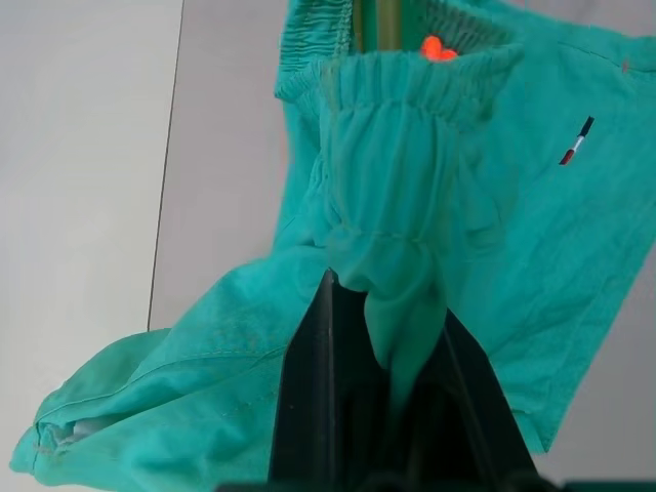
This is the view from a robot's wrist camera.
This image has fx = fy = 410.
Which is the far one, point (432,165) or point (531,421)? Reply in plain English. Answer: point (531,421)
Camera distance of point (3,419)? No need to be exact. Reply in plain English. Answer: Its depth is about 29 centimeters.
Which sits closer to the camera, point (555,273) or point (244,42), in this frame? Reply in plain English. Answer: Point (555,273) is nearer the lens.
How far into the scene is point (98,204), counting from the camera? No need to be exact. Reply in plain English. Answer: 32 centimeters or so.
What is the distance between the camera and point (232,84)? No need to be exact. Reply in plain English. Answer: Roughly 32 centimeters.
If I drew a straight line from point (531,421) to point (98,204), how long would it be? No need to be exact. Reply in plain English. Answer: Roughly 34 centimeters in a straight line.
